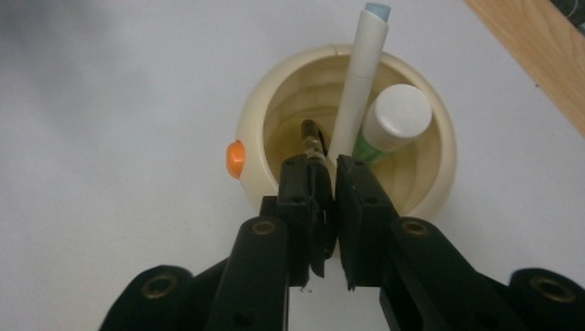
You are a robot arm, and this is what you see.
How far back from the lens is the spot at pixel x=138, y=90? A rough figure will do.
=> 23 cm
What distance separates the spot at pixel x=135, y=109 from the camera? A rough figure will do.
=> 23 cm
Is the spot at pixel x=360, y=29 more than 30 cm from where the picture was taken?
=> No
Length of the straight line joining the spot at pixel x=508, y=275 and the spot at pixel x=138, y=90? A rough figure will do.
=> 31 cm
